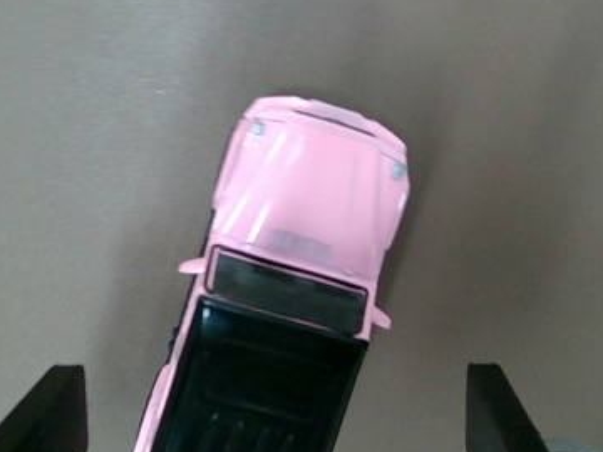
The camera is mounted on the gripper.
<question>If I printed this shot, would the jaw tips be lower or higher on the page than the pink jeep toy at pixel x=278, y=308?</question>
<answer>lower</answer>
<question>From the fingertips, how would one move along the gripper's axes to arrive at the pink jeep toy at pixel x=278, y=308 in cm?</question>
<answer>0 centimetres to the right, 2 centimetres up and 0 centimetres back</answer>
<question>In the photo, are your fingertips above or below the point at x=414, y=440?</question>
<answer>above</answer>
